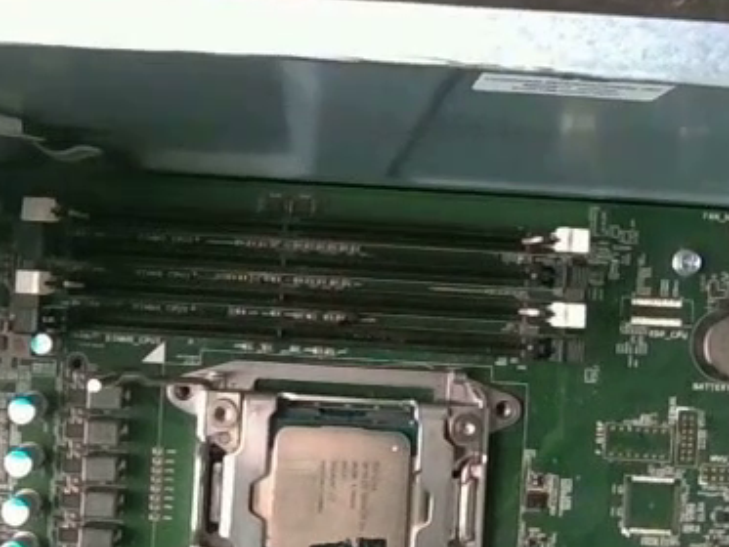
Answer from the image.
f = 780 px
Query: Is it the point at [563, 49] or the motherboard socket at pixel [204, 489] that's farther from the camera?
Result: the motherboard socket at pixel [204, 489]
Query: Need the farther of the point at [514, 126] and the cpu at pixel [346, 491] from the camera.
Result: the cpu at pixel [346, 491]
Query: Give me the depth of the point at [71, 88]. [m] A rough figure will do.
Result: 0.15 m
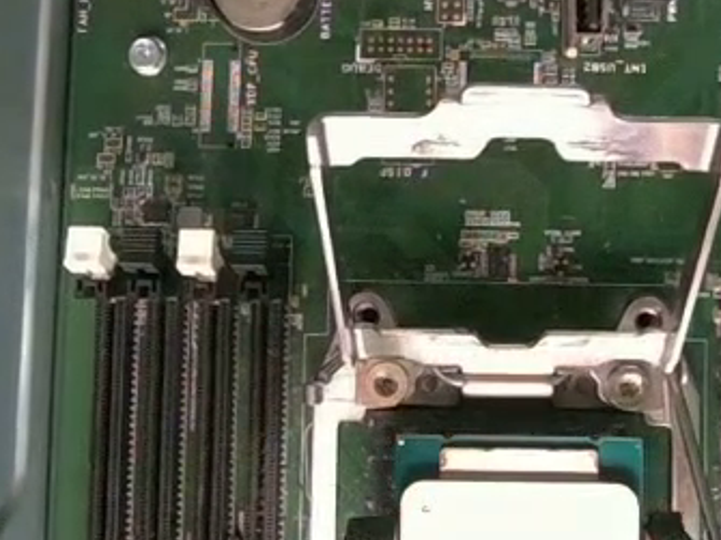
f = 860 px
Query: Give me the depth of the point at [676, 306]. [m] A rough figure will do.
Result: 0.16 m
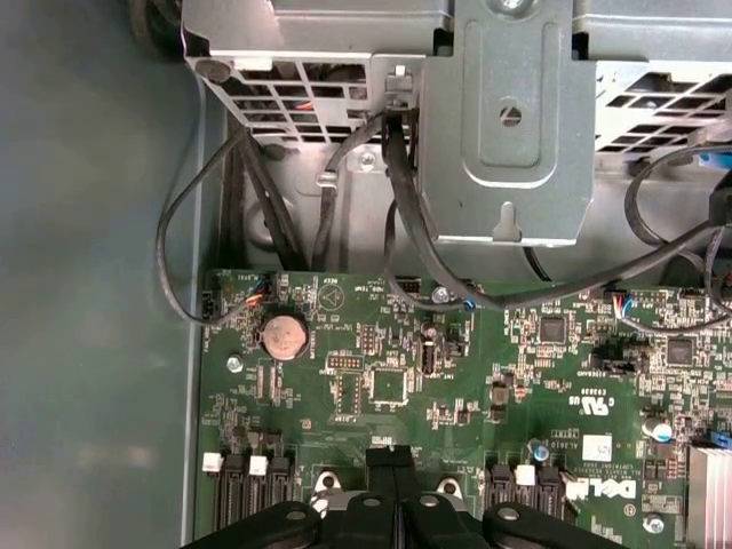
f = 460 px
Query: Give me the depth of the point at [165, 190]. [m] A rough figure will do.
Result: 0.18 m
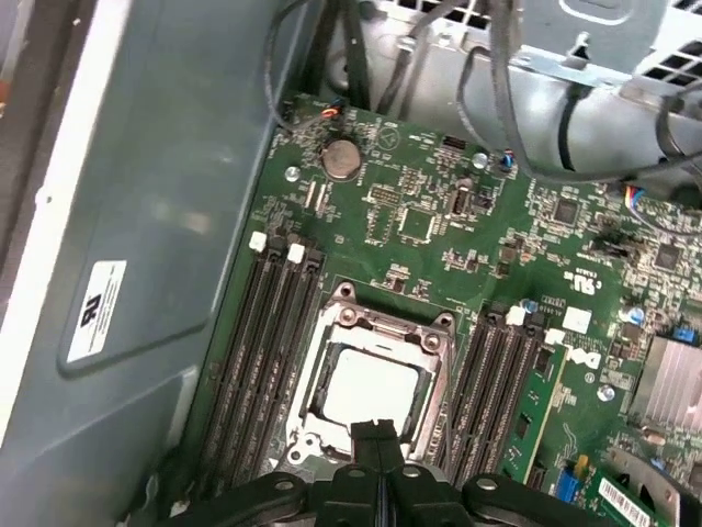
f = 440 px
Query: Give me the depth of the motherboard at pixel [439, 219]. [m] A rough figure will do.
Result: 0.23 m
